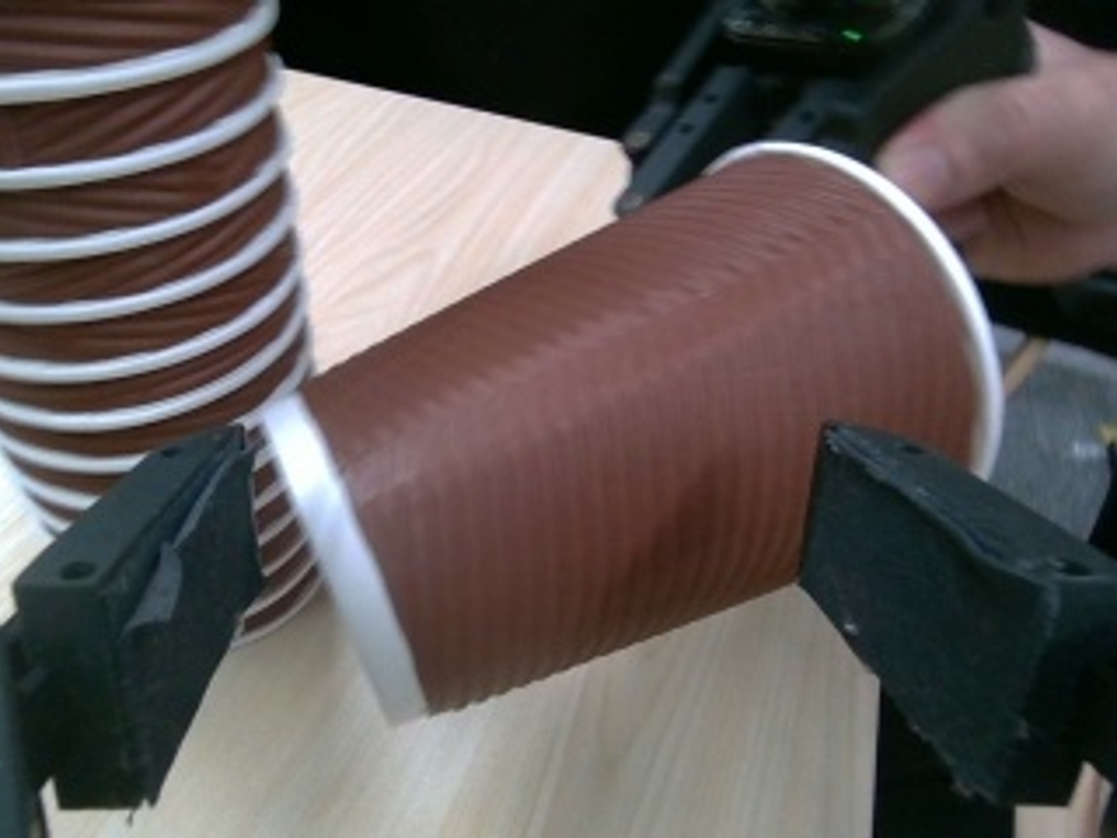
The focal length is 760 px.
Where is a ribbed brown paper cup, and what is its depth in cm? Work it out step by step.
Pixel: (542, 462)
Endpoints: (336, 595), (959, 264)
Span in pixels = √((959 − 336)² + (595 − 264)²) = 705 px
Physical span ≈ 12.0 cm
Depth = focal length × physical span / span in pixels = 760 × 12.0 / 705 = 12.9 cm
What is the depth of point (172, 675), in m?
0.077
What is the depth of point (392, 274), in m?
0.398
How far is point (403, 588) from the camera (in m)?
0.126
